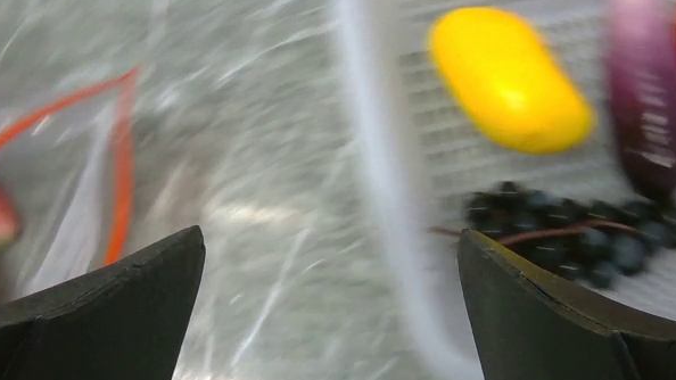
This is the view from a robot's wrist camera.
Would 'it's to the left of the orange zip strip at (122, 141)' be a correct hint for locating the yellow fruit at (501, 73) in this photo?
no
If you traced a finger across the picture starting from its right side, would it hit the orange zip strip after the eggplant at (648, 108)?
yes
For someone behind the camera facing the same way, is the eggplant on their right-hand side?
yes
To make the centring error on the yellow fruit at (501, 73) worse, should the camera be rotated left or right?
left
